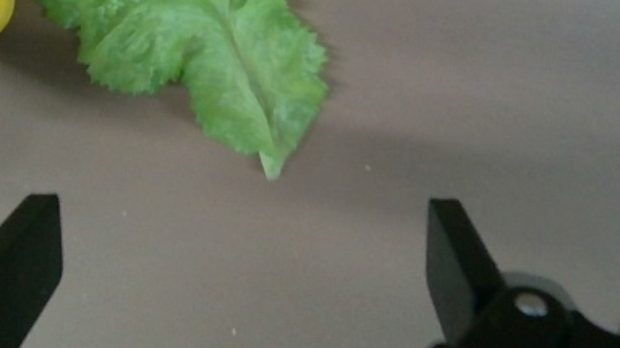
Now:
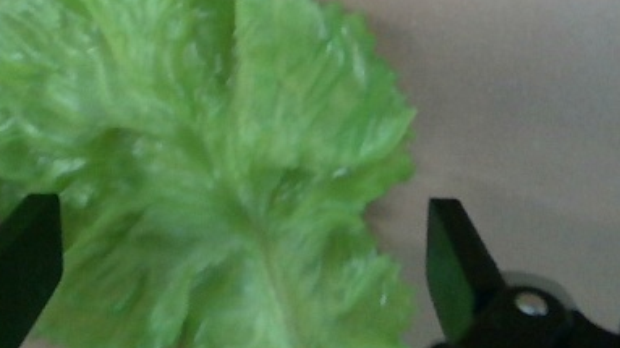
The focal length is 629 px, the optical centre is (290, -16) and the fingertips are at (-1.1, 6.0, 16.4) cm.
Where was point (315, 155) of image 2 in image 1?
out of view
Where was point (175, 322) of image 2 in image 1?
[174, 67]
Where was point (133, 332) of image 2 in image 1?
[148, 73]
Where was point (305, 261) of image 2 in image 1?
[254, 33]
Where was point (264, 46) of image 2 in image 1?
out of view
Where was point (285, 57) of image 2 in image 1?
out of view
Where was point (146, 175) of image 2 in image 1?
out of view
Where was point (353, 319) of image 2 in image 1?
[290, 71]
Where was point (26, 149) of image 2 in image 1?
out of view
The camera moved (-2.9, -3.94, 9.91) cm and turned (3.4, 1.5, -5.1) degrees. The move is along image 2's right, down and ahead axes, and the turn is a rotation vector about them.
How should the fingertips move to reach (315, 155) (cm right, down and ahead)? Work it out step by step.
Same point in image 1: out of view, so can't triangulate
Depth ≈ 15.6 cm
Right of the camera = (x - centre x) · depth / focal length = (315 - 290) · 15.6 / 629 = 0.6 cm
Down from the camera = (y - centre y) · depth / focal length = (155 - (-16)) · 15.6 / 629 = 4.2 cm
From the fingertips = (right, down, depth) - fingertips = (0.6, 4.2, 15.6) - (-1.1, 6.0, 16.4) = (1.7, -1.8, -0.8) cm
Between the fingers? maybe
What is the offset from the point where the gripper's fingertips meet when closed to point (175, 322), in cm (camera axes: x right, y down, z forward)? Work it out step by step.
Same point in image 1: (174, 67)
Lens distortion: small
With the camera's turn undone = (174, 67) rotated by (-3.4, -1.5, 5.1) degrees = (147, 94)
Shift in y = 94 - 322 = -228 px
Pixels from centre = 94 - (-16) = 110 px
Depth = (focal length · move down - pixels from centre · move ahead) / shift = (629 · (-3.94) - 110 · 9.91) / (-228) = (-2478.26 - 1090.1) / (-228) = -3568.36 / (-228) = 15.7 cm
Right of the camera = (x - centre x) · depth / focal length = (175 - 290) · 15.7 / 629 = -2.9 cm
Down from the camera = (y - centre y) · depth / focal length = (322 - (-16)) · 15.7 / 629 = 8.4 cm
From the fingertips = (right, down, depth) - fingertips = (-2.9, 8.4, 15.7) - (-1.1, 6.0, 16.4) = (-1.8, 2.4, -0.7) cm
Between the fingers? no
